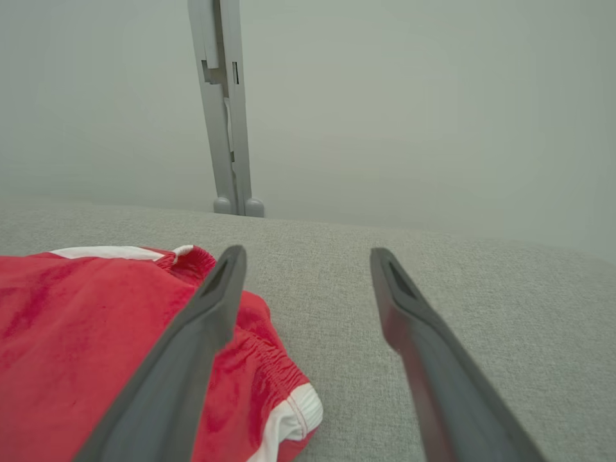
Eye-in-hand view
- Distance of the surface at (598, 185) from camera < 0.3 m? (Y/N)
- N.
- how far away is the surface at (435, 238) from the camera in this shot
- Approx. 0.35 m.
